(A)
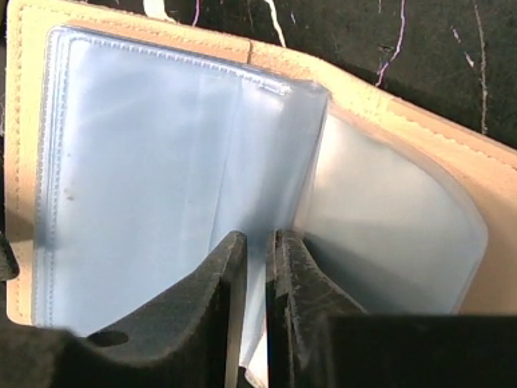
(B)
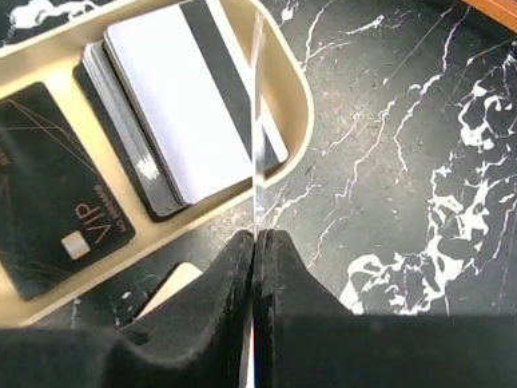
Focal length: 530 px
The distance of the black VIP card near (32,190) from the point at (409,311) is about 20.8 centimeters.
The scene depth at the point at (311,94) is 29.1 centimeters.
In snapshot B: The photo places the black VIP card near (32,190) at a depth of 24.3 centimeters.
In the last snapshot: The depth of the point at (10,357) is 3.3 centimeters.
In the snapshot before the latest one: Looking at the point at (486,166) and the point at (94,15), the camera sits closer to the point at (486,166).
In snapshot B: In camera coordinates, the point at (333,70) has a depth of 29.5 centimeters.
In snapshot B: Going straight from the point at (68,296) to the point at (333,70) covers 18.0 centimeters.
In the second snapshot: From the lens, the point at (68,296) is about 22.7 centimeters away.
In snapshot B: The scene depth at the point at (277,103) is 25.5 centimeters.
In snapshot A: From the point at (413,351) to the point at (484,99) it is 8.8 centimeters.
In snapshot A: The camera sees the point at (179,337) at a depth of 7.3 centimeters.
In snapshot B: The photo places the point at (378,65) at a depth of 30.3 centimeters.
